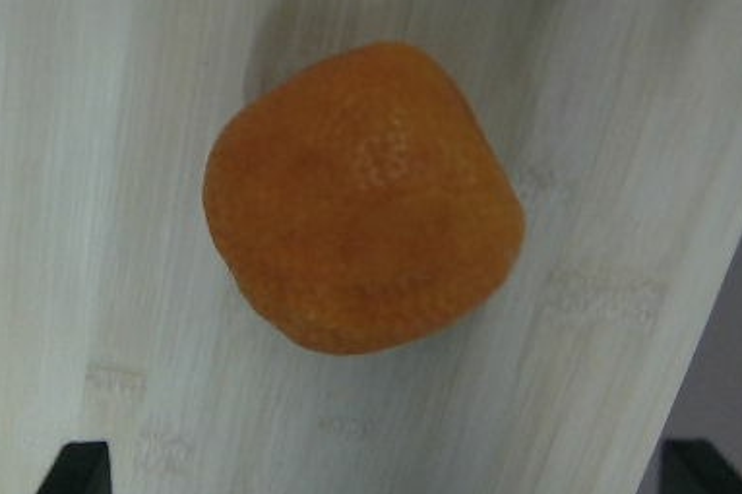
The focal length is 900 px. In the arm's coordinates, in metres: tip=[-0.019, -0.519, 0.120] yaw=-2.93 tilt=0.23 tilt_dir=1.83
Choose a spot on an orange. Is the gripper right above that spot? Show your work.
Orange: at (365, 212)
Where the gripper would land: (361, 335)
Offset right in the picture ≈ 0.001 m
Offset up in the picture ≈ 0.030 m
Picture right, in the arm's axes = (cos(yaw), sin(yaw)) = (cos(-2.93), sin(-2.93)) = (-0.978, -0.210)
Picture up, in the arm's axes = (-sin(yaw), cos(yaw)) = (0.210, -0.978)
Move = offset right · picture right + offset up · picture up = 0.001 · (-0.978, -0.210) + 0.030 · (0.210, -0.978) = (0.005, -0.030) m
New position = tip + move = (-0.019, -0.519) + (0.005, -0.030) = (-0.014, -0.549) m
Distance to move = √(0.005² + (-0.030)²) = 0.030 m
Lined up (within 0.02 m)? 0.030 ≥ 0.02, so no
